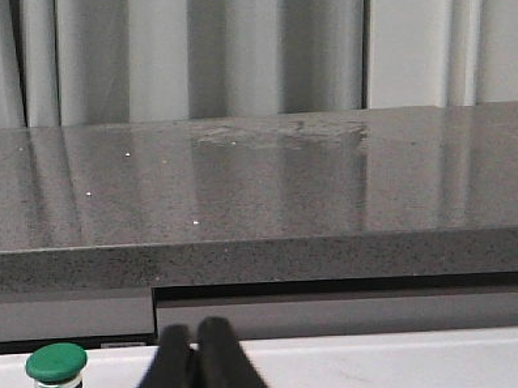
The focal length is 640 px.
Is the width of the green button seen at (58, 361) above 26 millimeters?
Yes
